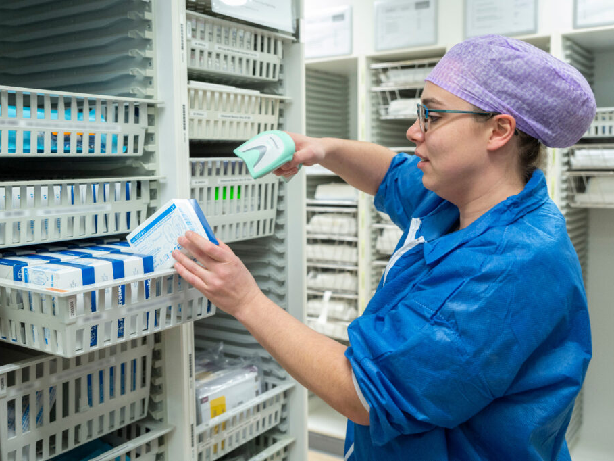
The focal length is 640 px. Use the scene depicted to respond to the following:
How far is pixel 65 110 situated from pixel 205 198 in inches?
18.6

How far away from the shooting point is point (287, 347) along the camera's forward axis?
1.29 m

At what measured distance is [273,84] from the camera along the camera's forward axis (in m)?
2.10

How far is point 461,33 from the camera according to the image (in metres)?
2.91

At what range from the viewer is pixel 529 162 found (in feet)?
4.59

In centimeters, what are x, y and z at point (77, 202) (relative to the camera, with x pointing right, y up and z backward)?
(-54, 7, -148)

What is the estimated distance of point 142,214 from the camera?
5.35 ft

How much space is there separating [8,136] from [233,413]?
1029 millimetres

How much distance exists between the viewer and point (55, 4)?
1.76 m

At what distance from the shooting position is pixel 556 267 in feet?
3.97

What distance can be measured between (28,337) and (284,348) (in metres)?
0.51

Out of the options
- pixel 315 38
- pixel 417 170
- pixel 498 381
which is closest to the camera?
pixel 498 381

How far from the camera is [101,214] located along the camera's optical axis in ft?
5.00

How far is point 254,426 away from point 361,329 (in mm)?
950

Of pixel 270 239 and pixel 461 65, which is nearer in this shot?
pixel 461 65

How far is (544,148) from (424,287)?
46 cm

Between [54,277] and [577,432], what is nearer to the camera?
[54,277]

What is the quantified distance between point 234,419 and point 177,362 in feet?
1.14

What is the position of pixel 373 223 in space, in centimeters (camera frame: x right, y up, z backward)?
(35, 4, -332)

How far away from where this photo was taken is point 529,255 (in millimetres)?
1186

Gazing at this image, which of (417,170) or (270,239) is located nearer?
(417,170)

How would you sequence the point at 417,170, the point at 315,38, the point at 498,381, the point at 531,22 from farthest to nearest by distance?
the point at 315,38, the point at 531,22, the point at 417,170, the point at 498,381

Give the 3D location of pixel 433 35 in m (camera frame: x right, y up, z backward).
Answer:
(0.59, 0.91, -2.97)
